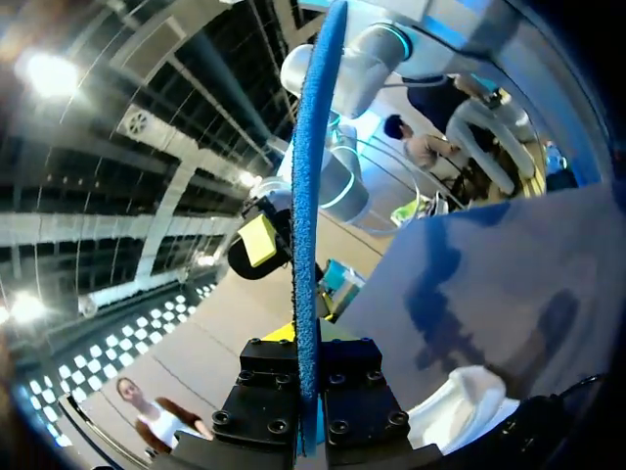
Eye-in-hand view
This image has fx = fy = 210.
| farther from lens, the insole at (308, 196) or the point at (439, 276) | The point at (439, 276). |
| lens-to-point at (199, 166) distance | 4.95 m. |
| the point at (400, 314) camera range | 0.52 m. |
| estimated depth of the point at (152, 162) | 3.50 m. |
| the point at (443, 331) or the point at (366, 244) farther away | The point at (366, 244). |
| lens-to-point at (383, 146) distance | 1.74 m. |
